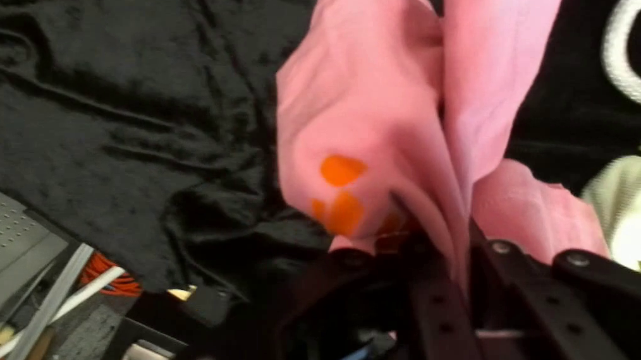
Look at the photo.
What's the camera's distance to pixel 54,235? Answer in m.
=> The depth is 1.190 m.
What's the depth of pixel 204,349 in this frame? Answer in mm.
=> Pixel 204,349 sits about 92 mm away.
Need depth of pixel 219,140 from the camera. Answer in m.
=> Roughly 0.332 m from the viewpoint.
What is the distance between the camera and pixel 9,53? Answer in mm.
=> Depth: 320 mm.
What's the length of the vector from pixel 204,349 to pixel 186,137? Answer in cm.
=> The distance is about 26.0 cm.
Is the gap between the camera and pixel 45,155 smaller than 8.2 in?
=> no
